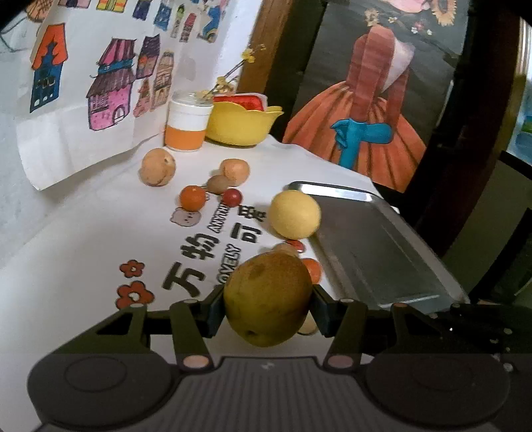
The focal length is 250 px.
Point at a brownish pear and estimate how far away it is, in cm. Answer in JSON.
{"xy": [268, 297], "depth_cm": 11.8}
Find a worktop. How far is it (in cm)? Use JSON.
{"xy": [83, 252], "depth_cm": 17.4}
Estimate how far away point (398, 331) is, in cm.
7.1
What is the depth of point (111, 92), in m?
0.21
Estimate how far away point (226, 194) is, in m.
0.30
